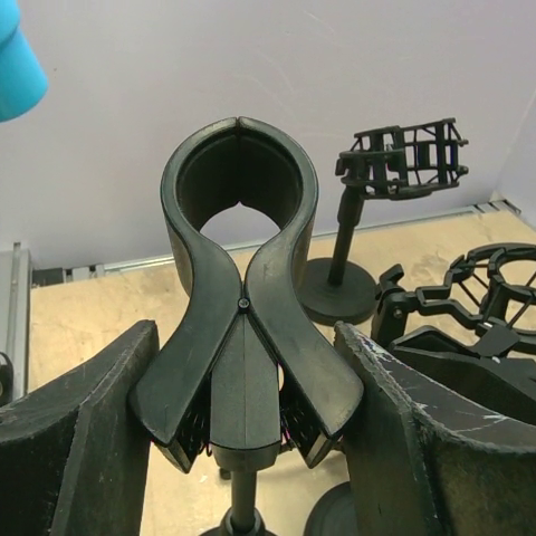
Direction check: does moving the black shock-mount stand located at [390, 151] to the curved black clip located at [206, 401] mean going left or right in the image?
left

The curved black clip located at [206, 401] stays put while the black shock-mount stand located at [390, 151] is moved to it. Is that move closer to the camera or farther from the camera?
closer

Assuming the black shock-mount stand located at [390, 151] stays put, should the curved black clip located at [206, 401] be carried down or up in the picture to reach it?
up

